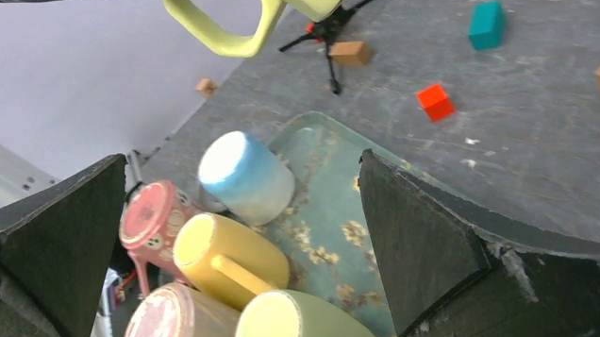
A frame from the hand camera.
If the pink mug at pixel (x=160, y=209) is ranked as less distant from the camera than the green mug at pixel (x=285, y=316), is that ranking correct or wrong? -> Wrong
If the pink mug at pixel (x=160, y=209) and the green mug at pixel (x=285, y=316) traded places, would the pink mug at pixel (x=160, y=209) end up to the left or right of the green mug at pixel (x=285, y=316)? -> Right
Suppose the picture is drawn on a screen starting at its top row. Which shows up first, the pink mug at pixel (x=160, y=209) or the green mug at pixel (x=285, y=316)? -> The pink mug
If a box is put right beside the green mug at pixel (x=285, y=316) on its left-hand side in the picture, is it horizontally closer to the pink mug at pixel (x=160, y=209) than the green mug at pixel (x=285, y=316) is? -> Yes
